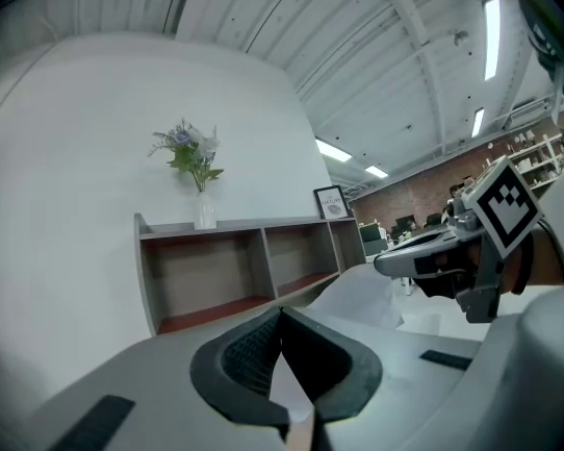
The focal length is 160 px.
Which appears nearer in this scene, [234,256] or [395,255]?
[395,255]

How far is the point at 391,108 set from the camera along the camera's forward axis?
1.22 meters

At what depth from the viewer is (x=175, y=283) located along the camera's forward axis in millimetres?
294

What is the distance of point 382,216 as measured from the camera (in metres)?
2.71

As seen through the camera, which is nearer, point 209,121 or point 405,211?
point 209,121

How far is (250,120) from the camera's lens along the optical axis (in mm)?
529

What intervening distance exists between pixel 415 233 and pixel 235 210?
1.70m

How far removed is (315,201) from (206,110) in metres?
0.51

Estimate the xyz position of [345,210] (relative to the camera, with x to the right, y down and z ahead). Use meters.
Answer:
(0.234, -0.055, 0.555)

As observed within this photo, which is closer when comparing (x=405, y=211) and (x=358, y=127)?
(x=358, y=127)

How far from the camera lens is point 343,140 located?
165.2 cm

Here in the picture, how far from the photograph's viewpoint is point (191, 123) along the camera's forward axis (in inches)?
15.26

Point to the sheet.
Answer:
(361, 295)

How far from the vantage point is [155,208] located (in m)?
0.29

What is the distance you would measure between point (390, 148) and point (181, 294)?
8.649 ft

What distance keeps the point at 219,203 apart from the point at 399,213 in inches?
122.74

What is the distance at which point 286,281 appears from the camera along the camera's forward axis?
18.54 inches

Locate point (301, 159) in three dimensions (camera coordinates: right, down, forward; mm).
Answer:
(82, -279, 643)
